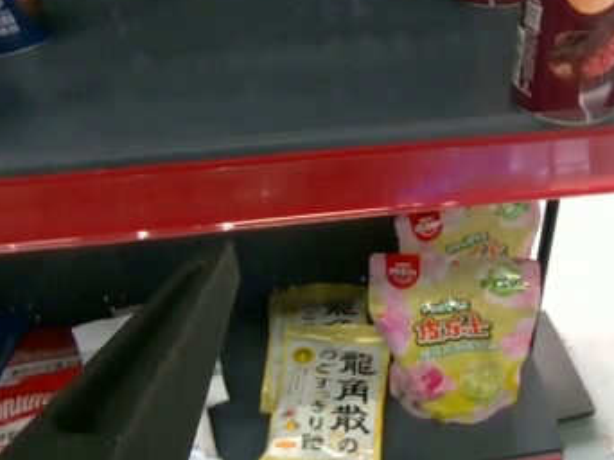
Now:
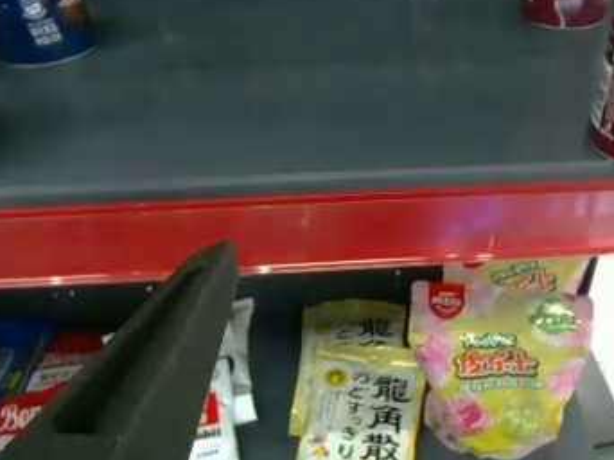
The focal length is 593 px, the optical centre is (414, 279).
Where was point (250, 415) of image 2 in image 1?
[222, 396]
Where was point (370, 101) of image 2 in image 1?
[314, 75]
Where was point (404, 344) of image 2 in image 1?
[368, 320]
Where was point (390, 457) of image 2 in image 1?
[359, 426]
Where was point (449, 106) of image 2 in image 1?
[387, 76]
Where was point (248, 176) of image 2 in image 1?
[203, 142]
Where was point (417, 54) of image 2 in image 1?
[357, 33]
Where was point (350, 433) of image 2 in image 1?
[319, 406]
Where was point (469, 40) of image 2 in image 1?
[406, 19]
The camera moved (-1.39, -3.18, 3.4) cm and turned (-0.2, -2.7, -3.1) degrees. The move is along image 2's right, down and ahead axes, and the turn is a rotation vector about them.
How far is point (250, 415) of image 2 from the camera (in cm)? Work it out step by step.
Same point in image 1: (222, 396)
Lens distortion: small
Without the rotation = (222, 396) rotated by (0.2, 2.7, 3.1) degrees = (247, 383)
Disparity in y = 383 - 415 = -32 px
Pixels from centre = 383 - 279 = 104 px
Depth = (focal length * move down - pixels from centre * move ahead) / disparity = (593 * (-3.18) - 104 * 3.4) / (-32) = (-1885.74 - 353.6) / (-32) = -2239.34 / (-32) = 70.0 cm
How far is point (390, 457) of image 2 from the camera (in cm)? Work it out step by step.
Same point in image 1: (359, 426)
Lens distortion: small
Without the rotation = (359, 426) rotated by (0.2, 2.7, 3.1) degrees = (379, 421)
Disparity in y = 421 - 457 = -36 px
Pixels from centre = 421 - 279 = 142 px
Depth = (focal length * move down - pixels from centre * move ahead) / disparity = (593 * (-3.18) - 142 * 3.4) / (-36) = (-1885.74 - 482.8) / (-36) = -2368.54 / (-36) = 65.8 cm
